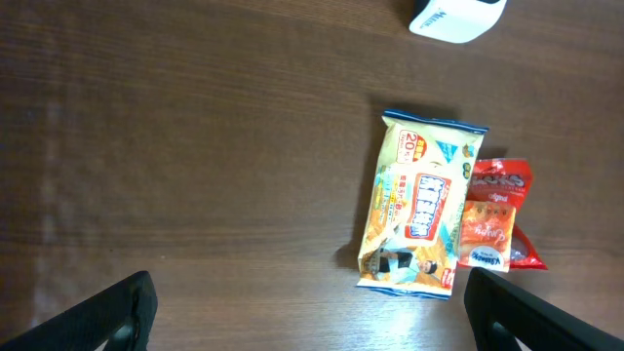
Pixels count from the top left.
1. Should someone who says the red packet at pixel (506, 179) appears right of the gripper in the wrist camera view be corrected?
no
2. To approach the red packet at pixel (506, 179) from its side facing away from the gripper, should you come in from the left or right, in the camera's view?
right
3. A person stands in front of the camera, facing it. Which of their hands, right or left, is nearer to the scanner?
left
